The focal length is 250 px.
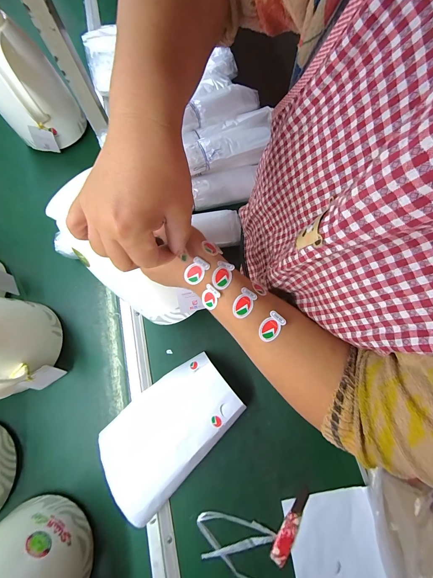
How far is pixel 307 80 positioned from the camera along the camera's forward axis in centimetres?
20.7

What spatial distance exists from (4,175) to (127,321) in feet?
1.686

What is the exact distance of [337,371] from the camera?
23.9cm

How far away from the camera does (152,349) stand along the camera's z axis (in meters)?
0.524

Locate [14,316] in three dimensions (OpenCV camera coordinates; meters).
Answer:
(-0.330, 0.038, 0.439)

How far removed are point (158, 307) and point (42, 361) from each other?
224 mm

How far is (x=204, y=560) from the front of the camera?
46.1cm

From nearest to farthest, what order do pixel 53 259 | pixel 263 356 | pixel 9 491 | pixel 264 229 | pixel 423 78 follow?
pixel 423 78, pixel 263 356, pixel 264 229, pixel 9 491, pixel 53 259

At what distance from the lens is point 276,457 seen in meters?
0.482

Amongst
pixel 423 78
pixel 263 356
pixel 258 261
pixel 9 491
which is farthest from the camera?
pixel 9 491

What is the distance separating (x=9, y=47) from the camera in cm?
43.4

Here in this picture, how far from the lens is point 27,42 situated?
1.541 ft

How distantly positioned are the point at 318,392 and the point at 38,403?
1.673ft

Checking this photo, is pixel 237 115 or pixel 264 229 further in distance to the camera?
pixel 237 115

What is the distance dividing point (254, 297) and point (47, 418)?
1.587ft

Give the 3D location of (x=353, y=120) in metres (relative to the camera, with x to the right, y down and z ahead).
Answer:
(0.103, -0.127, 0.168)

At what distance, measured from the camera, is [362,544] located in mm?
446

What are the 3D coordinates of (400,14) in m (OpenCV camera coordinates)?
(0.112, -0.167, 0.126)

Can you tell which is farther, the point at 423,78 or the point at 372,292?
the point at 372,292

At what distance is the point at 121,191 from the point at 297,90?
0.663ft

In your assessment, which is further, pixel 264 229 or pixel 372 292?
pixel 264 229

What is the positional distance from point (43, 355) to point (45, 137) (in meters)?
0.496

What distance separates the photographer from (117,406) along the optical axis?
506 millimetres
